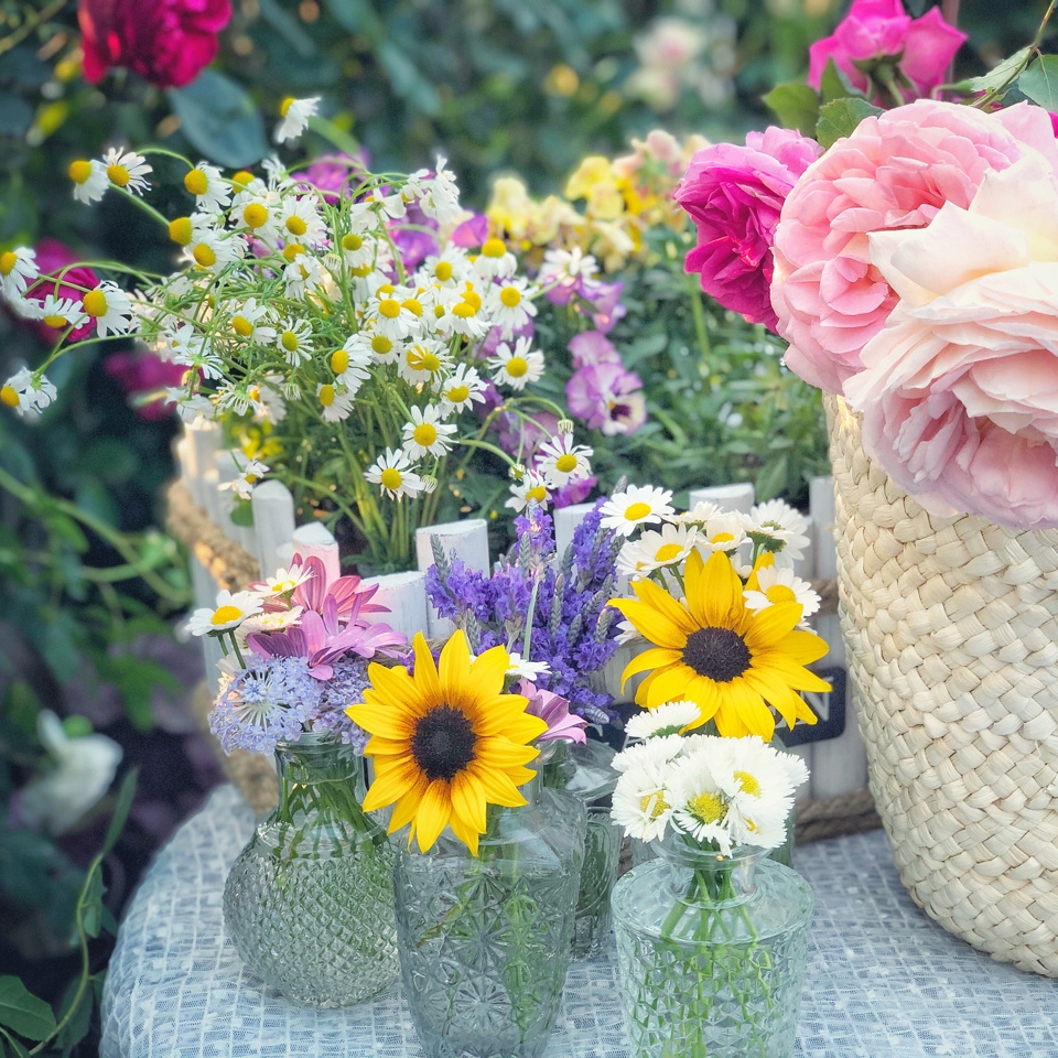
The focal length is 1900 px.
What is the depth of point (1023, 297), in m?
0.622
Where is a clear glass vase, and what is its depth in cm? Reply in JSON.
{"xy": [316, 882], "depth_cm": 75.0}
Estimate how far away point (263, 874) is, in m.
0.753
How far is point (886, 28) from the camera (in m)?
0.859
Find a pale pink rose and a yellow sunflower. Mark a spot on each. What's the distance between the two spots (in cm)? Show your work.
Pale pink rose: pixel (1026, 363), depth ≈ 63.1 cm
Yellow sunflower: pixel (444, 742), depth ≈ 68.4 cm
Offset in the image plane ≈ 23.9 cm
Depth offset = 68.4 - 63.1 = 5.3 cm
Total distance = √(offset in the image plane² + depth offset²) = √(23.9² + 5.3²) = 24.5 cm
